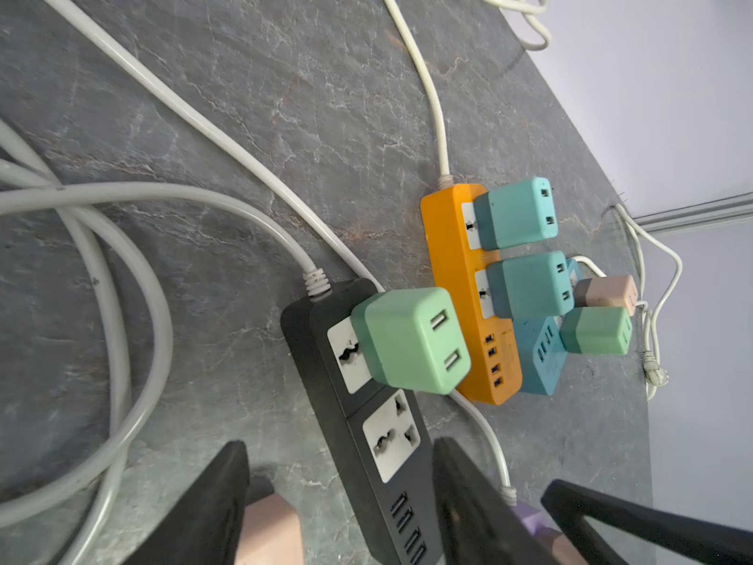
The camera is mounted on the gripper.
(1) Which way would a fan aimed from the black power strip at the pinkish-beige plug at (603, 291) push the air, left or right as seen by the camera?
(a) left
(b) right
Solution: b
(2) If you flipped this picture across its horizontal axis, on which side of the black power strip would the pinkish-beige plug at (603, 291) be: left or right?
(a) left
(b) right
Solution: b
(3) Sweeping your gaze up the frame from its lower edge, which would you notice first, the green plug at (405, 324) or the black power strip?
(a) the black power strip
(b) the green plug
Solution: a
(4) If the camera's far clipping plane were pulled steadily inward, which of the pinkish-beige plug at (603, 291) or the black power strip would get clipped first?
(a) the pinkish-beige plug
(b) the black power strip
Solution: a
